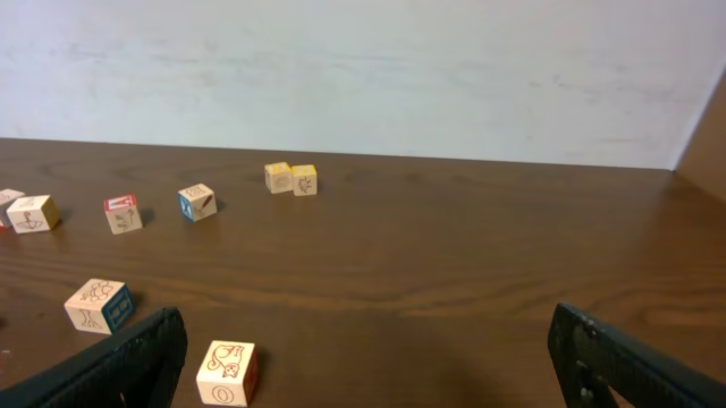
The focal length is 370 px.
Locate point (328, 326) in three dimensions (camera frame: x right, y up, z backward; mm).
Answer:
(-26, -104, -307)

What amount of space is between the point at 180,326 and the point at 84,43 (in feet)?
2.065

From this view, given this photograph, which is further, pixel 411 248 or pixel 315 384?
pixel 411 248

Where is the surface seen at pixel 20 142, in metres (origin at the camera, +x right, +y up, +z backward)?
(-0.558, 0.099, -0.601)

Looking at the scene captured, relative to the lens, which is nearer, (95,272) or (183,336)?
(183,336)

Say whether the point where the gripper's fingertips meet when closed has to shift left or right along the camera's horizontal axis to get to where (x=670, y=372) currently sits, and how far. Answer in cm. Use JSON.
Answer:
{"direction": "right", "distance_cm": 5.5}

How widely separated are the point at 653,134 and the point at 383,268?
1.777 feet

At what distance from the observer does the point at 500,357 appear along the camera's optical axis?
28.8cm

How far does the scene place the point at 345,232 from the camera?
423 mm

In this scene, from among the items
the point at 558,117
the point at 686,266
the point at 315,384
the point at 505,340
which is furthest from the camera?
the point at 558,117

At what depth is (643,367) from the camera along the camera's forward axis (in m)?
0.066

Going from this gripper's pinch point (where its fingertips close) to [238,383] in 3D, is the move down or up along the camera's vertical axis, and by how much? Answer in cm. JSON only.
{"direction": "down", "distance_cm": 7.8}

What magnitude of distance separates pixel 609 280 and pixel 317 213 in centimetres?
32.6

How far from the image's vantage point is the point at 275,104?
581mm

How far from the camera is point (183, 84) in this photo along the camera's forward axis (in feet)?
1.856

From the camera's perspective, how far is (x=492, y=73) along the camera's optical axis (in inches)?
21.77

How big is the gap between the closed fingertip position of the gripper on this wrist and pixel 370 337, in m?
0.218

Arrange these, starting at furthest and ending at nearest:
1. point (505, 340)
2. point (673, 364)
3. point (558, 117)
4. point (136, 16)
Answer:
point (558, 117) > point (136, 16) > point (505, 340) > point (673, 364)

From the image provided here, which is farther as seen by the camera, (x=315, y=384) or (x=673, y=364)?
(x=315, y=384)

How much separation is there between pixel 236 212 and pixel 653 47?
2.078 ft

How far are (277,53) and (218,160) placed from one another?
18.6cm

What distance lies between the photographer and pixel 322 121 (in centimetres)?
59.4

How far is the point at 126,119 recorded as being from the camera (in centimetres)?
59.5

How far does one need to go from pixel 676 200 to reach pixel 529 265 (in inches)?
12.91

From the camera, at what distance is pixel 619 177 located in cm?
59.5

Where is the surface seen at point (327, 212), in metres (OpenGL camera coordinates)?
(-0.040, -0.013, -0.460)

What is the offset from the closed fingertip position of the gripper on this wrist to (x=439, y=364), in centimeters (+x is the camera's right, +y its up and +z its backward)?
(6.1, -8.9, -18.6)
